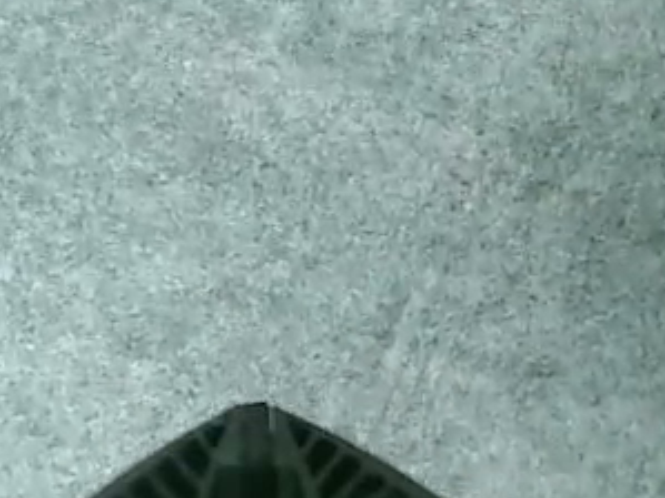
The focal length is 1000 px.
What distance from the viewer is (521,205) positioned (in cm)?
27.9

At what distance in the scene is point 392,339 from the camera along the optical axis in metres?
0.280

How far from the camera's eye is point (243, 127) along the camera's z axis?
284 mm

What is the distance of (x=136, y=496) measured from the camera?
0.111 meters

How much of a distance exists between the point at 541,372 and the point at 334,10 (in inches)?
4.60

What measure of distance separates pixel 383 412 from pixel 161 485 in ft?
0.558

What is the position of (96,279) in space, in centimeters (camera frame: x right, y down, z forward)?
(-6.7, 0.9, 28.5)

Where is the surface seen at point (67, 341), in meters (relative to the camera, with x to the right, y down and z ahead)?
(-0.075, 0.026, 0.284)

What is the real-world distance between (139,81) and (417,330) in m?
0.106

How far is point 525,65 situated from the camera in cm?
27.9

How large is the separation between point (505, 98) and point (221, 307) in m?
0.099

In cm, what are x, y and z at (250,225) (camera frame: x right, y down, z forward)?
(-2.3, -0.7, 28.3)

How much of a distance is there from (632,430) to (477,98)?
101 millimetres

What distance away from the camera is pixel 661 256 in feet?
0.910

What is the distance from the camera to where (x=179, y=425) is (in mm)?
281

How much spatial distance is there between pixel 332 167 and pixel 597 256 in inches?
3.05

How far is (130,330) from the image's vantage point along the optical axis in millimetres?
284

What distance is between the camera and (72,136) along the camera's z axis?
287 millimetres
